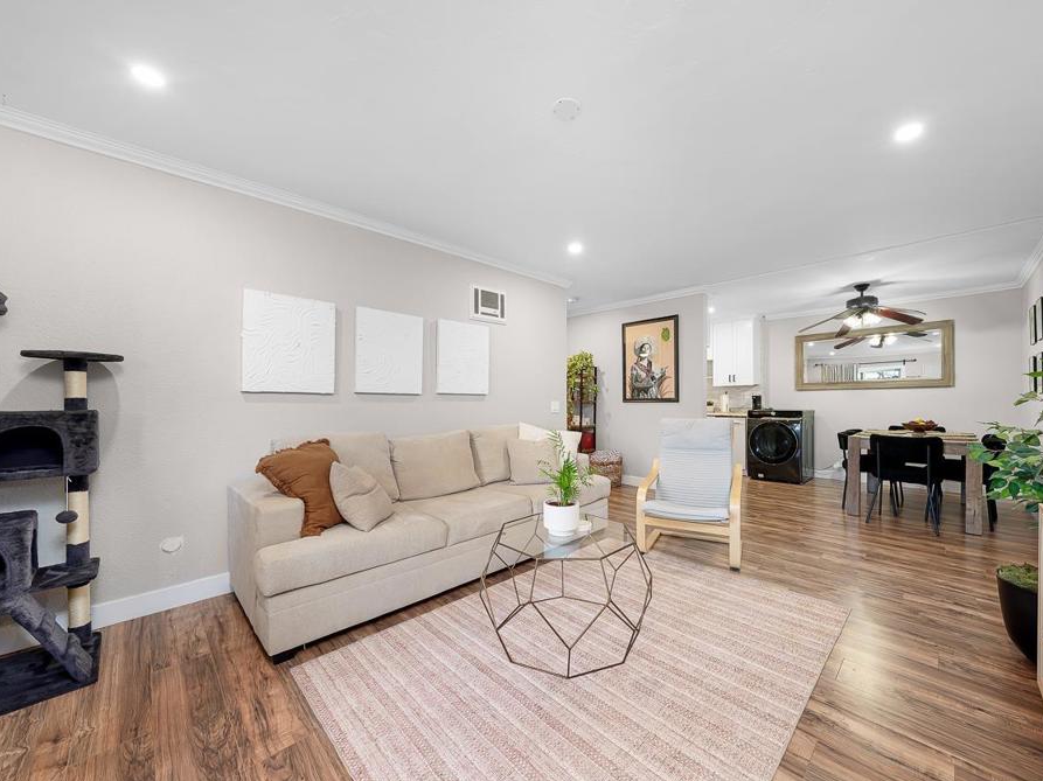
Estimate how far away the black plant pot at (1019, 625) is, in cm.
189.0
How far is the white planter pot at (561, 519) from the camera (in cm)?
215.4
